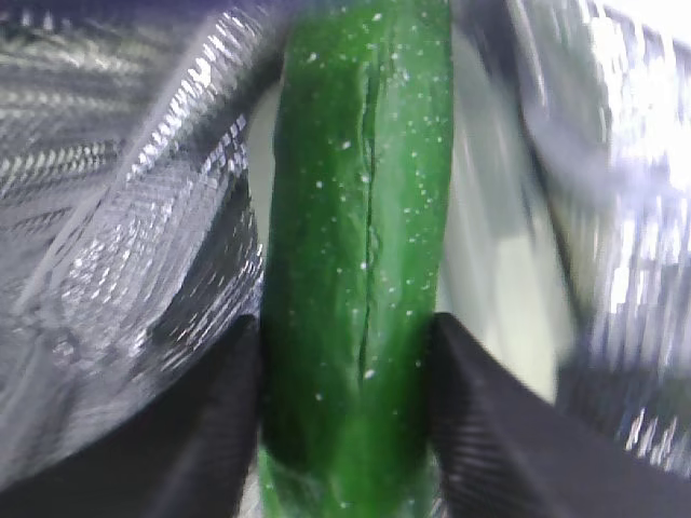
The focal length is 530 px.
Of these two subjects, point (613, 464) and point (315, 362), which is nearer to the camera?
point (613, 464)

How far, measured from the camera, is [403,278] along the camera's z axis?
10.2 centimetres

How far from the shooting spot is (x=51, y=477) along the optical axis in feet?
0.21

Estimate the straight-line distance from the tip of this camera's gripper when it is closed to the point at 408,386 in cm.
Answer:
2.2

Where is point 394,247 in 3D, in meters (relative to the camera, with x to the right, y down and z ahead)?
(0.009, 0.002, 0.101)

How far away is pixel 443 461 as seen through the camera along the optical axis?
102mm

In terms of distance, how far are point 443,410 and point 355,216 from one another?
0.133 ft

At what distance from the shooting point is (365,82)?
9.9cm

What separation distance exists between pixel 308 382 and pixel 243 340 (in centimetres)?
1.5

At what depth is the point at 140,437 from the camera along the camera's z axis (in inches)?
2.87

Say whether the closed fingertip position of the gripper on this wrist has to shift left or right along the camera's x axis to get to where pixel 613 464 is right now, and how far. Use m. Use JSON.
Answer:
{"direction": "right", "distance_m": 0.034}

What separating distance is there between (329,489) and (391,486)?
0.46 inches

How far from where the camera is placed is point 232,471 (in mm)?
90

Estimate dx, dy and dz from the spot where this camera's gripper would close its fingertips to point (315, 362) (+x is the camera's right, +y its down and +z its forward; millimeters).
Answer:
(-5, -2, -21)

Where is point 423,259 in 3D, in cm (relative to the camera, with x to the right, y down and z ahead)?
(1.5, 0.4, 10.5)

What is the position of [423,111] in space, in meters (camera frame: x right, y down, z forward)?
(0.015, -0.025, 0.105)

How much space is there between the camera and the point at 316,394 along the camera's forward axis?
100 millimetres

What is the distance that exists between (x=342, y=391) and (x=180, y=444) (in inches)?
1.37

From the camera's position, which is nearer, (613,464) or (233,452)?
(613,464)

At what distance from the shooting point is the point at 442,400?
0.330ft

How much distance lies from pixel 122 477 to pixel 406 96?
7.8cm

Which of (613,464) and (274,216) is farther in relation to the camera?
(274,216)

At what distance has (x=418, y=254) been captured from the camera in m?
0.10

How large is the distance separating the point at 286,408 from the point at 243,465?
0.01m
